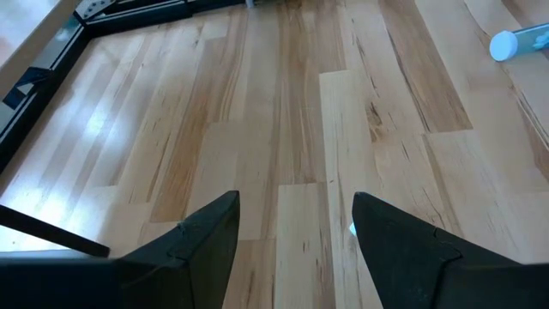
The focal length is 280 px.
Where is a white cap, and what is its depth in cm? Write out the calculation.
Position in the image: (503, 44)
Edges: (503, 31), (503, 60)
Apparent size = 60 - 31 = 29 px
Physical size: about 2.7 cm
Distance from the camera = focal length * physical size / apparent size = 280 * 2.7 / 29 = 26.1 cm
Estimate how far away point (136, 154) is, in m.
0.315
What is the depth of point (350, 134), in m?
0.268
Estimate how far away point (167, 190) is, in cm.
27.7
